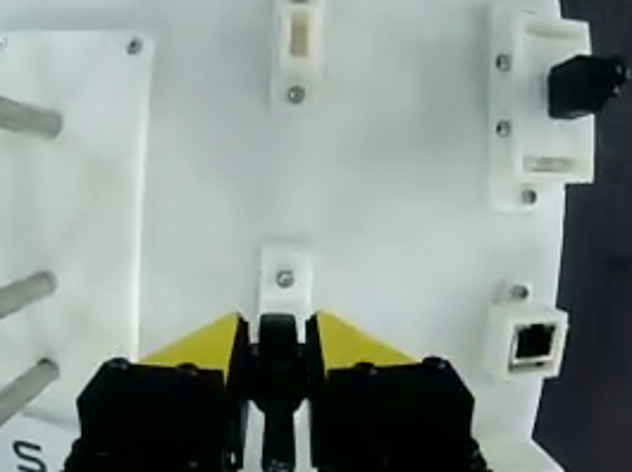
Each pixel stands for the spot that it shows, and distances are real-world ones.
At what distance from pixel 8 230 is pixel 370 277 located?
0.117 m

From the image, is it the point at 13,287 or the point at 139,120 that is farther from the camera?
the point at 139,120

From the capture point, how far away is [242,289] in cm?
15.5

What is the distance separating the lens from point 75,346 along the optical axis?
0.146 metres

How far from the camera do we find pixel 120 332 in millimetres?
147

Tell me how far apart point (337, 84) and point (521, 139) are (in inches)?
2.29

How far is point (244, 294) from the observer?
6.10 inches

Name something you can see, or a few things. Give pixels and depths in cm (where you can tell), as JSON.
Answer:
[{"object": "small dark connector", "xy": [273, 380]}, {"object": "Ethernet socket", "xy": [535, 339], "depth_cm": 14.5}, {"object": "small white socket block", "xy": [284, 277], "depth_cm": 15.4}]

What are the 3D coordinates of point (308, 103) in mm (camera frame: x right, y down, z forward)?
(-2, -40, 149)

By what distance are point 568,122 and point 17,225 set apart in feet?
0.568

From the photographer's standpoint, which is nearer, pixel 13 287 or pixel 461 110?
pixel 13 287

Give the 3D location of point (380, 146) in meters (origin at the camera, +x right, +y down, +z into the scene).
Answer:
(0.020, -0.027, 0.153)

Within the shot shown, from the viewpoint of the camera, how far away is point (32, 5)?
0.452 ft

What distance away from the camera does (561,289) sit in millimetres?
173

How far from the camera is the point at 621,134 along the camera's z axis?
16.9 centimetres

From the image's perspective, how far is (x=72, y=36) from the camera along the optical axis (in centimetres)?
13.5

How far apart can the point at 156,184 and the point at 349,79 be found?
0.222 ft
